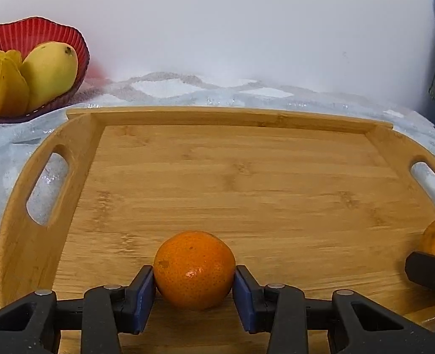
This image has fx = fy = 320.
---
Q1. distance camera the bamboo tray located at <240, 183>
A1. 25.4 centimeters

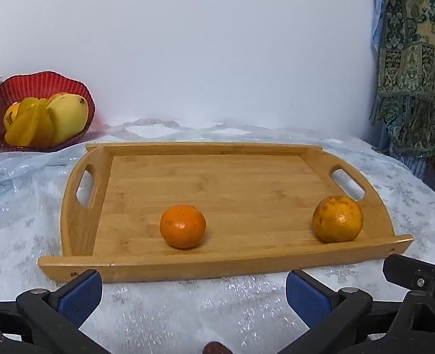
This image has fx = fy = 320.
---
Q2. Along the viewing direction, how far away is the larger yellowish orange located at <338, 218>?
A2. 29.2 centimeters

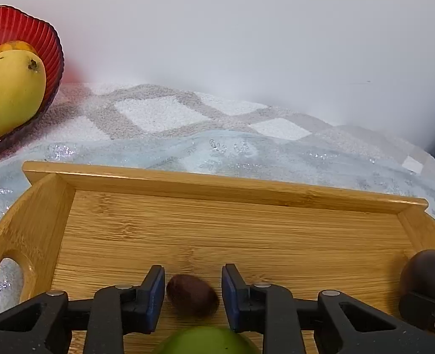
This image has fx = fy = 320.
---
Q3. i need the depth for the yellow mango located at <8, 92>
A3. 22.7 centimeters

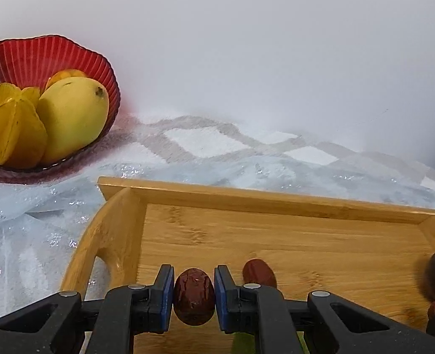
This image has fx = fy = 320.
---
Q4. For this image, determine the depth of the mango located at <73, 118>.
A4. 28.3 centimeters

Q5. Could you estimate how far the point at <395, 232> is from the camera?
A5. 28.8 centimeters

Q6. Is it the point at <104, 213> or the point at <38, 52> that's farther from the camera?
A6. The point at <38, 52>

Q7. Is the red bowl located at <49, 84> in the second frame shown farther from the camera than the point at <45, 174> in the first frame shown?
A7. Yes

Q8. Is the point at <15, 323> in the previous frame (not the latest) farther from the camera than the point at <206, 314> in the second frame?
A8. No

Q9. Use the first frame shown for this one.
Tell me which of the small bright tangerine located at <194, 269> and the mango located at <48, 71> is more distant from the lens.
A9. The mango

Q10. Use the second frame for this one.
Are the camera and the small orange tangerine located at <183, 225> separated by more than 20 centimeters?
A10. Yes

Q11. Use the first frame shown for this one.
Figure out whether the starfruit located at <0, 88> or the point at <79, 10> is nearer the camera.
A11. The starfruit located at <0, 88>

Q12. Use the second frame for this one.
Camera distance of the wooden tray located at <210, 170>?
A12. 43.8 centimeters

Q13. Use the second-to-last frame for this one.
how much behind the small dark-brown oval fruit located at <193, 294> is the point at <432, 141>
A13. 42.7 centimeters

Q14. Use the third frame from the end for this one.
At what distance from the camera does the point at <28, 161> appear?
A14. 39.5 centimeters

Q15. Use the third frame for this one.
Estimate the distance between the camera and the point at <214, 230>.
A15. 22.0 centimeters

